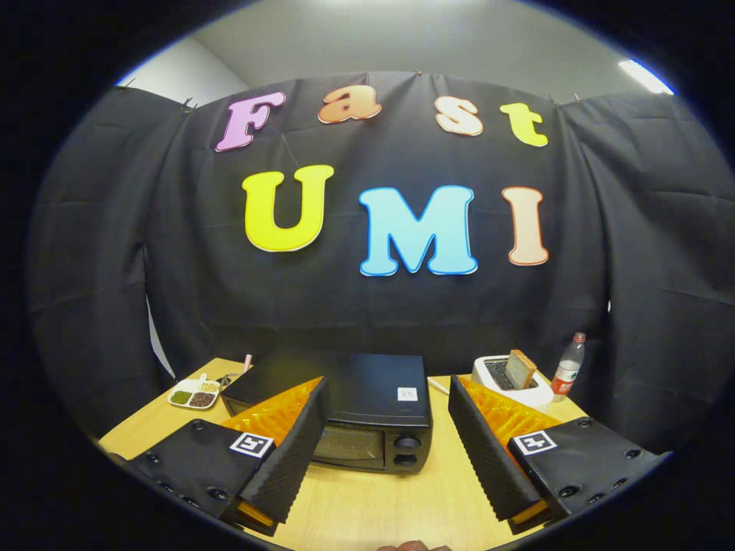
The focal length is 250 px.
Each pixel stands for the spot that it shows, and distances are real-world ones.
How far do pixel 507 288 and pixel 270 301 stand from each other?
721 millimetres

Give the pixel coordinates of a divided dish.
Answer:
(195, 394)

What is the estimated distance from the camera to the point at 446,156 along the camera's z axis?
63.6 cm

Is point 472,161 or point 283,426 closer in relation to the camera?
point 283,426

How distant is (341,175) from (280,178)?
0.197 metres

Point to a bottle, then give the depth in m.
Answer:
(567, 367), 0.411 m

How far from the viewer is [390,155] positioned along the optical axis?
25.57 inches

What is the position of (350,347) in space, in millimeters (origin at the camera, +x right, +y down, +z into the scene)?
(-55, 247, 709)

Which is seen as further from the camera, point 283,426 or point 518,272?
point 518,272

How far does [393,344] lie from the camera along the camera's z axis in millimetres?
696

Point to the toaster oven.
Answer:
[364,417]

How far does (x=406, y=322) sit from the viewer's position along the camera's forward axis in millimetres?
688

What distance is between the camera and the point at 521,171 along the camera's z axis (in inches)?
24.33

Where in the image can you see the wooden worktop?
[387, 505]

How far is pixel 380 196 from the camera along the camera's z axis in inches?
26.02

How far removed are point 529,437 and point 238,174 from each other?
941mm

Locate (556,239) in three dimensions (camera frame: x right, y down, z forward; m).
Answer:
(0.618, -0.140, 0.627)

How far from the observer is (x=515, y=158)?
616 mm

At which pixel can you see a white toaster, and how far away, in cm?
(509, 380), 38.6 cm

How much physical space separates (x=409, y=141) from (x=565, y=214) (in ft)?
1.947

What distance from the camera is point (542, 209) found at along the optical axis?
622 millimetres
